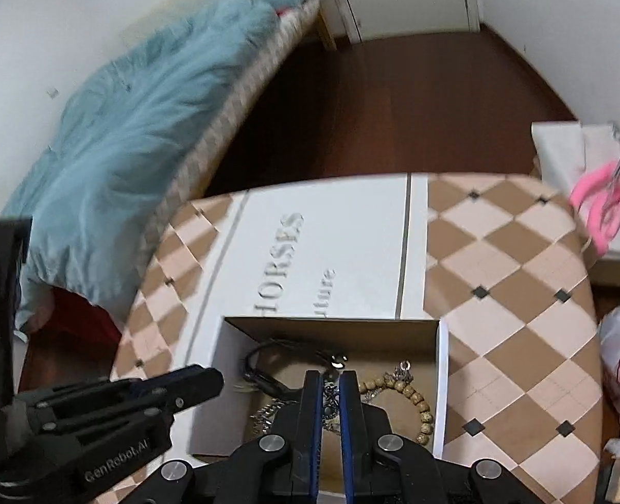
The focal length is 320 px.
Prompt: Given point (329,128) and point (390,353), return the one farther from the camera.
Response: point (329,128)

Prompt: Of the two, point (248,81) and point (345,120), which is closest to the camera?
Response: point (248,81)

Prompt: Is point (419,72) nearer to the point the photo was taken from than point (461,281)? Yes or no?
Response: no

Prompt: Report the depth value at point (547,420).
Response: 17 centimeters

